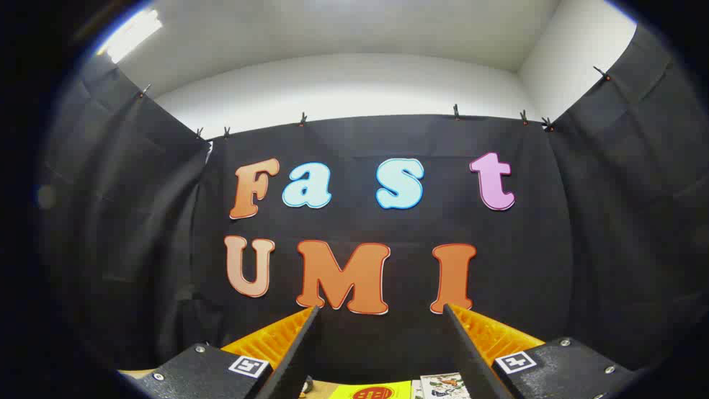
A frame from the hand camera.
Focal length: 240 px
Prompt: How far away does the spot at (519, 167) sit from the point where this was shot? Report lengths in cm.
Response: ~82.2 centimeters

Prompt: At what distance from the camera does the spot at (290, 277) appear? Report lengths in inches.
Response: ~34.1 inches

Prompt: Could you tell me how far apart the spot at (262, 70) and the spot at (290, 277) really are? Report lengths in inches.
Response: ~112.0 inches

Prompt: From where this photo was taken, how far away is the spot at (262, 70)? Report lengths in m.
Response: ~2.392 meters

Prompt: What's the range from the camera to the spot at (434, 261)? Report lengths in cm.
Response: ~75.9 centimeters

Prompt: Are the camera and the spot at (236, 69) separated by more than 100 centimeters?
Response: Yep

